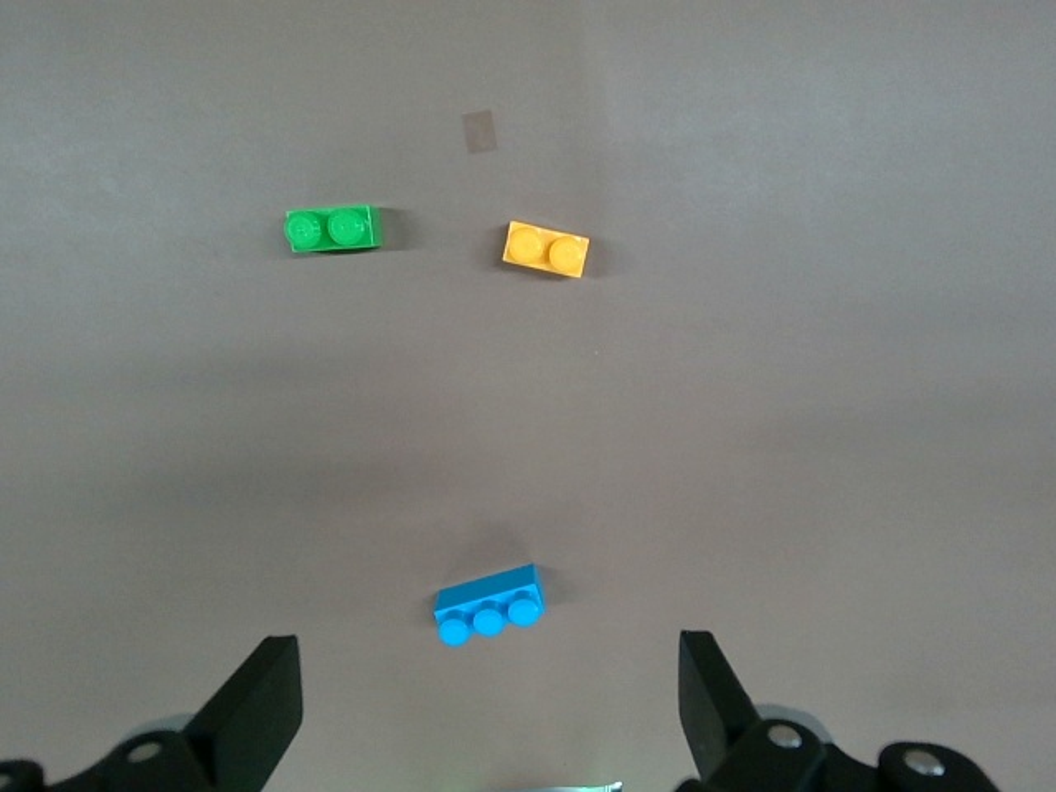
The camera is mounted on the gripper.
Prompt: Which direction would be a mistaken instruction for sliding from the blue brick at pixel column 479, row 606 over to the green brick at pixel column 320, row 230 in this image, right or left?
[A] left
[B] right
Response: [B]

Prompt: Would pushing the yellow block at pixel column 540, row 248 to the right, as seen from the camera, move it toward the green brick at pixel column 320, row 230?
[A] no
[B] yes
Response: [A]

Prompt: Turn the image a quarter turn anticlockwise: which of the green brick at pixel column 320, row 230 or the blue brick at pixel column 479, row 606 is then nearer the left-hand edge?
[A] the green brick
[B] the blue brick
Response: [A]

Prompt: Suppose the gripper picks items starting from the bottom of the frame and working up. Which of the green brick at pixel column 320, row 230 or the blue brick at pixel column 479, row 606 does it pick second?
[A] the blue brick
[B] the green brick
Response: [B]

